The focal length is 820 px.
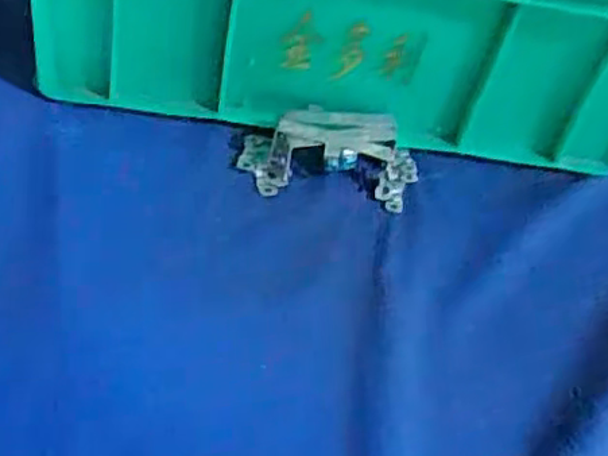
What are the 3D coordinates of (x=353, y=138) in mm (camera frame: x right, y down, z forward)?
(30, -54, 498)

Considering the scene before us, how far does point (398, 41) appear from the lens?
496mm

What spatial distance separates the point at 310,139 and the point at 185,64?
9.2 centimetres

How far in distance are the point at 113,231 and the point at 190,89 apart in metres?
0.12

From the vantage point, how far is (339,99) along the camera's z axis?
52.4cm

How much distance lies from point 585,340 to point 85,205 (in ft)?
1.10

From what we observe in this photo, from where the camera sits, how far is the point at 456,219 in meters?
0.51

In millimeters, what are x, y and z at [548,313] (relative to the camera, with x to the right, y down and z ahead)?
(137, 48, 466)

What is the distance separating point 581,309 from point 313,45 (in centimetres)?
21.8

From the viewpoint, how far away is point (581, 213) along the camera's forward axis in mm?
532

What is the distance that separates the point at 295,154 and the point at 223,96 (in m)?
0.07

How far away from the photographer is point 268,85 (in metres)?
0.52

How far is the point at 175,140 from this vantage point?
20.40 inches

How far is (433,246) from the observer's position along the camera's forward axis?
49.8 cm

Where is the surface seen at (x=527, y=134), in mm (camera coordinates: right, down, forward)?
(147, -62, 546)

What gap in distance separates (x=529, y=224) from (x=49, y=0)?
318 millimetres

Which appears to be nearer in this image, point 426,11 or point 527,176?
point 426,11

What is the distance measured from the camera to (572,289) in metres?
0.48

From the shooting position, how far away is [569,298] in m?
0.47

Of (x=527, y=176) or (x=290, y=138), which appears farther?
(x=527, y=176)

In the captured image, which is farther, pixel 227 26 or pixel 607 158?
pixel 607 158
